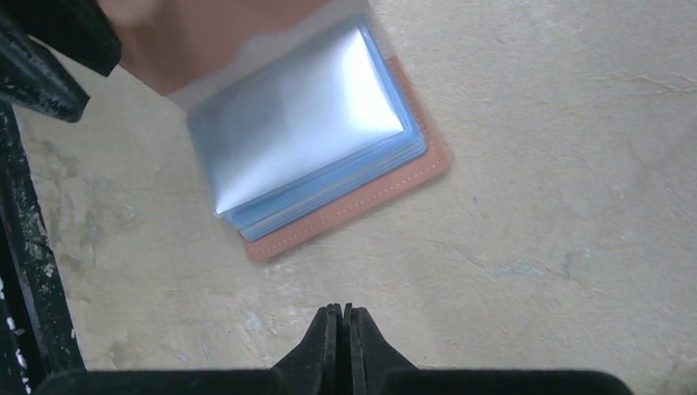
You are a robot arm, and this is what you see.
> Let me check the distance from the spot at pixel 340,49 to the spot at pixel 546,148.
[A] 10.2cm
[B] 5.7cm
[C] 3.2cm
A
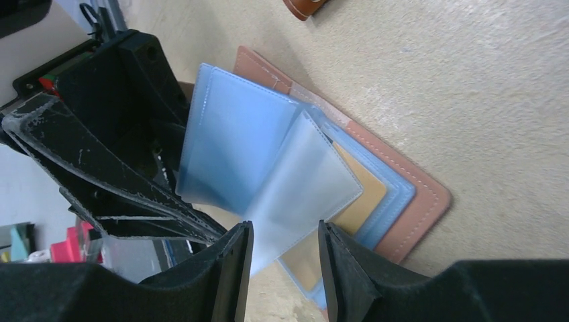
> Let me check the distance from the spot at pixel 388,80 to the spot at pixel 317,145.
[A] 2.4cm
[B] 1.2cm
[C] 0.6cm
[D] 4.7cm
D
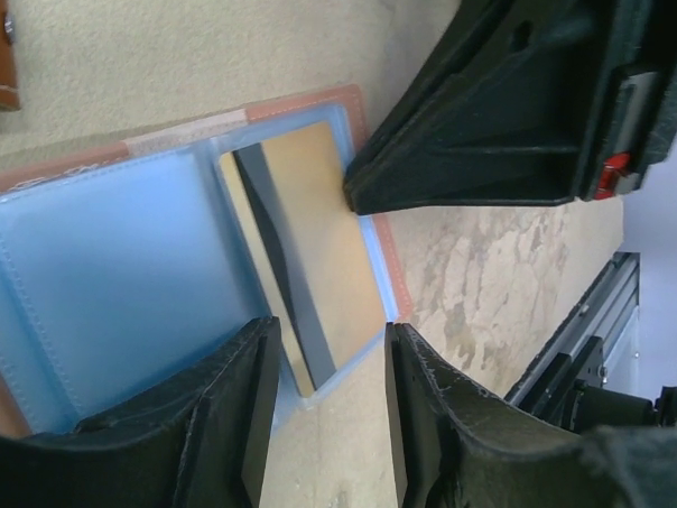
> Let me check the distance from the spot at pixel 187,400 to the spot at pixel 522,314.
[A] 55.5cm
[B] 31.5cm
B
